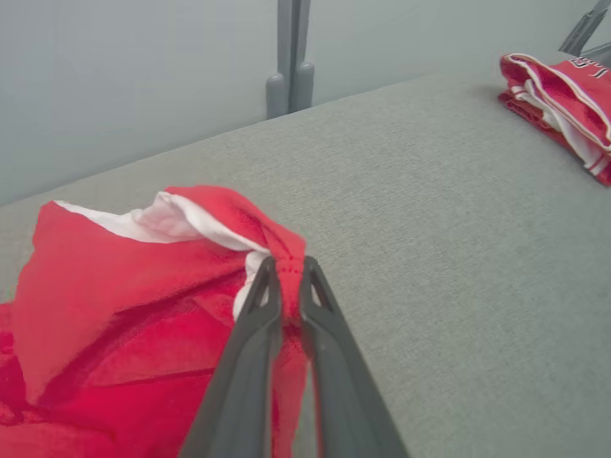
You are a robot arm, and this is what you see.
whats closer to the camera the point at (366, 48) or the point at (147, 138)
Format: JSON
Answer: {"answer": "point at (147, 138)"}
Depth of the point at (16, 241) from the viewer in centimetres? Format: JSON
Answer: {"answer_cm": 27.9}
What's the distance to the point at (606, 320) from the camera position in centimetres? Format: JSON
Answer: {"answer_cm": 26.2}
